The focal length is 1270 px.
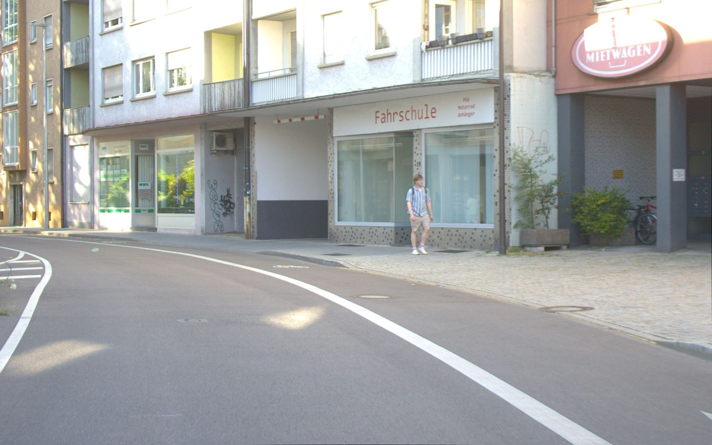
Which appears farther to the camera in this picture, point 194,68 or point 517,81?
point 194,68

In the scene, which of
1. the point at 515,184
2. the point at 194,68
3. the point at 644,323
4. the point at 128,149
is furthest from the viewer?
the point at 128,149

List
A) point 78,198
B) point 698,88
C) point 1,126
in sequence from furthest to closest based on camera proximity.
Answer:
1. point 1,126
2. point 78,198
3. point 698,88

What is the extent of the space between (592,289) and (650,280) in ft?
4.63

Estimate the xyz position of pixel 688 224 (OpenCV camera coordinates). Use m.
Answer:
(7.02, 0.13, 26.63)

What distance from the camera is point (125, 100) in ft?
161

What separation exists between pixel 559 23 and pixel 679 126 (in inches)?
173

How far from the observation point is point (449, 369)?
1216 cm

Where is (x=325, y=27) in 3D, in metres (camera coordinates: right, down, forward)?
(-0.81, -5.37, 36.17)

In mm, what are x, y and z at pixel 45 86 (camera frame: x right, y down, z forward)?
(-13890, -5883, 57160)

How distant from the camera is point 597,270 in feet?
76.3

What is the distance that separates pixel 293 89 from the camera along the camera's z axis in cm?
3777

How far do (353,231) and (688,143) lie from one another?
36.4 ft

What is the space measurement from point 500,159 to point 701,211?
5167mm

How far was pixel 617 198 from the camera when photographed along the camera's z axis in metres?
28.5

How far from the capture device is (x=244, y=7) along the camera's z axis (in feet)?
132

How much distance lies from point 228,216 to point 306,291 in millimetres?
22729

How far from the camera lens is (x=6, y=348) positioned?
501 inches

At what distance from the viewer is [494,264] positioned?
83.9ft

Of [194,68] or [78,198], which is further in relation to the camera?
[78,198]

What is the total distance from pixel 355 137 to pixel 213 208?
8.82 metres

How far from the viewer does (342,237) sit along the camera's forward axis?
3417 centimetres

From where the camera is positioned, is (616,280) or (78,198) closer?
(616,280)
